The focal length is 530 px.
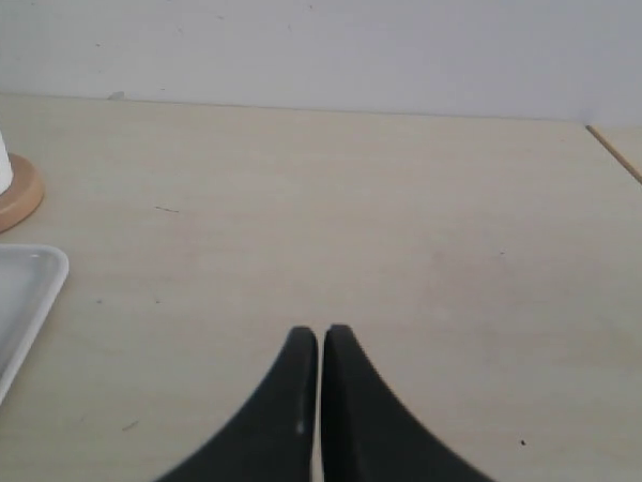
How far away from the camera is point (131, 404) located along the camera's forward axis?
0.310m

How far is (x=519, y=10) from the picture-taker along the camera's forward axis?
59.5 cm

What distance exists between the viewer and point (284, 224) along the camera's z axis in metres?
0.465

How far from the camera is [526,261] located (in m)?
0.441

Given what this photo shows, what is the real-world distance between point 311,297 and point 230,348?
74 millimetres

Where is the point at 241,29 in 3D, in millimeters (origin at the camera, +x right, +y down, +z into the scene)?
(-92, -243, 603)

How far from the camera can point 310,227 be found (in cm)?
46.3

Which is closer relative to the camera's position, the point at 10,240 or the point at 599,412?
the point at 599,412

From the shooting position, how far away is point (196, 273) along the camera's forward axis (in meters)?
0.404

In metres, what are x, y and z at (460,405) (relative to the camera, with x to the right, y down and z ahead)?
(0.084, 0.099, 0.323)

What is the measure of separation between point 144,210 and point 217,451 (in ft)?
1.399

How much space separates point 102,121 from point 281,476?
0.620 m

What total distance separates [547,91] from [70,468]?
2.098 feet

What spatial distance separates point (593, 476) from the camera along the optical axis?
0.291m

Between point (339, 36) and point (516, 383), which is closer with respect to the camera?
point (516, 383)

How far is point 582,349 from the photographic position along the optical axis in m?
0.366

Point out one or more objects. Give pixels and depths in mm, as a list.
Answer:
- tray (17,300): 370 mm

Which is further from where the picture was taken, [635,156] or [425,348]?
[635,156]
